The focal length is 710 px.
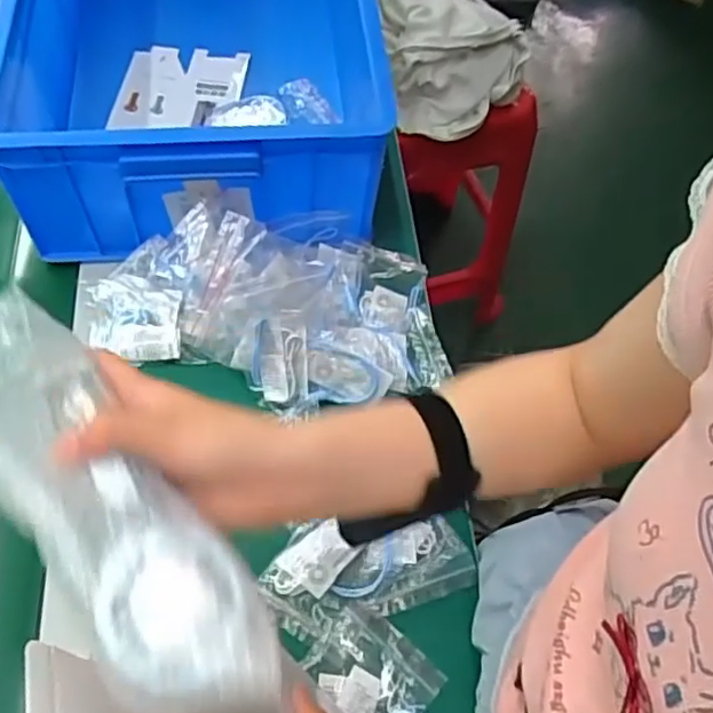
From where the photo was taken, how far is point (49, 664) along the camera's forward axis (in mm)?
310

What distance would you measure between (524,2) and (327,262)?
1714mm

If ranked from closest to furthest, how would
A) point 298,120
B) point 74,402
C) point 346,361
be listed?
point 74,402 → point 346,361 → point 298,120

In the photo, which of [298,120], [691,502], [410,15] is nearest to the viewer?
[691,502]

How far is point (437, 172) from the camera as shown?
3.765ft

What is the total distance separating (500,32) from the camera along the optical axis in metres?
1.05

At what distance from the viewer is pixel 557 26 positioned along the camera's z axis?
6.739 feet

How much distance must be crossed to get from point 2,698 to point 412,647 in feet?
1.45

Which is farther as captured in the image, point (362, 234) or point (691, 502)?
point (362, 234)

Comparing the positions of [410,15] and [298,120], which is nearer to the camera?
[298,120]

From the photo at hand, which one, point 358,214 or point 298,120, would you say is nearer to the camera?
point 358,214

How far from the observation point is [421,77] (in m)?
1.04

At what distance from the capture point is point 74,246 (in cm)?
67.2

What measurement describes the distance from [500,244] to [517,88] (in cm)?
33.4

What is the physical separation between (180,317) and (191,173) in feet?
0.43

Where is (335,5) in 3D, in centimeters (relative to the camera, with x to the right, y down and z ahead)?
(-3.1, -48.2, 96.5)

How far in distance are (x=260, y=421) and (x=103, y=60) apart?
793 millimetres

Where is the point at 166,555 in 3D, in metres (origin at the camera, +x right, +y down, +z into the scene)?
(-0.077, 0.080, 0.279)

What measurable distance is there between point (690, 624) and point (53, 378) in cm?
27.2

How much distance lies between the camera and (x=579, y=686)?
1.072 ft

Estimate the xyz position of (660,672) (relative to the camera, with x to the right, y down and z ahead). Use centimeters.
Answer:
(10.1, 10.5, 24.2)

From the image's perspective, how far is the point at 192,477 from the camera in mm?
309

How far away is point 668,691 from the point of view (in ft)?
0.78
